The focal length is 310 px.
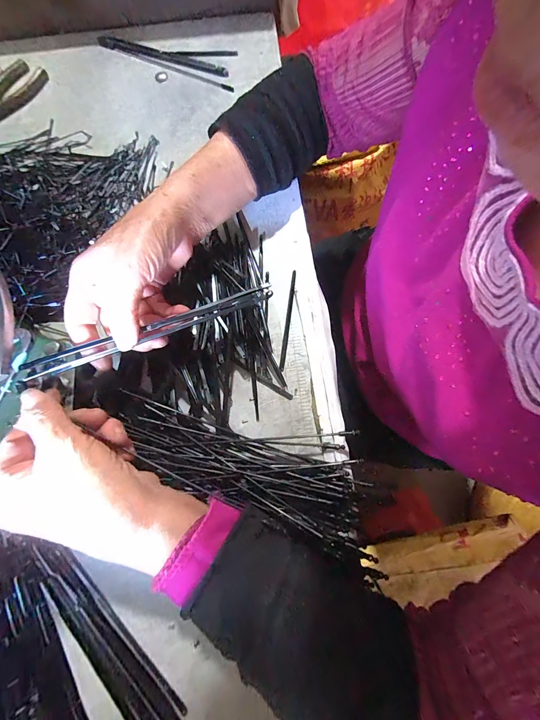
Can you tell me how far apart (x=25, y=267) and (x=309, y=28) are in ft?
2.880

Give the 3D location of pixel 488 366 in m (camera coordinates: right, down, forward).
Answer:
(0.140, 0.003, 0.187)

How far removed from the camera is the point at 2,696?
241mm

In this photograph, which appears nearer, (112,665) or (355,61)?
(355,61)

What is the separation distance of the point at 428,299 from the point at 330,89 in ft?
0.672

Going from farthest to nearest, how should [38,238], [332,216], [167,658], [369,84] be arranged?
[332,216] > [38,238] > [167,658] > [369,84]

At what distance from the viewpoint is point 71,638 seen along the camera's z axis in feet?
0.837

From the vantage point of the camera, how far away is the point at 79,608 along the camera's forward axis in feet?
0.850

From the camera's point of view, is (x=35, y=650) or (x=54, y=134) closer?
(x=35, y=650)

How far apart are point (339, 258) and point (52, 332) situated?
1.202 feet

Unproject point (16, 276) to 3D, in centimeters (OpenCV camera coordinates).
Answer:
(-22.5, -7.7, 28.3)

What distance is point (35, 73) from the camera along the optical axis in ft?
1.207

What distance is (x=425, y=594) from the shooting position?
40.1 cm

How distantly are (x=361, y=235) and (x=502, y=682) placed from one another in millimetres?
449

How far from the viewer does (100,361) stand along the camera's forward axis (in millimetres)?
233

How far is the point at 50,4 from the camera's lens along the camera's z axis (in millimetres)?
368

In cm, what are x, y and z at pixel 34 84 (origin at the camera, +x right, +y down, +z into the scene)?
(-29.1, -34.5, 36.7)

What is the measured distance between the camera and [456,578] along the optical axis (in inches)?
15.96

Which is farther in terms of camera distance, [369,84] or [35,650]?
[35,650]

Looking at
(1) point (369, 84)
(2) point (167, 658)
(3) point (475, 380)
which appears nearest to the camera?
(3) point (475, 380)

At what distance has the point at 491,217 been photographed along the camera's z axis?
0.572ft

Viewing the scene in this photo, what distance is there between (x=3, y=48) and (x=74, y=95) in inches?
5.35

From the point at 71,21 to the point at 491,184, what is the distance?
57.7cm
